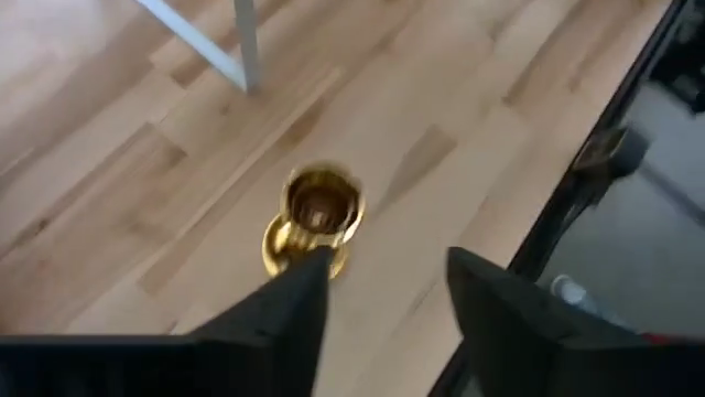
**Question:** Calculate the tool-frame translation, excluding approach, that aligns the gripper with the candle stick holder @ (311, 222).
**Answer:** 1.8 in to the left, 2.3 in down

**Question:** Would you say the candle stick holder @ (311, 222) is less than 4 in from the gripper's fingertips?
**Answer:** no

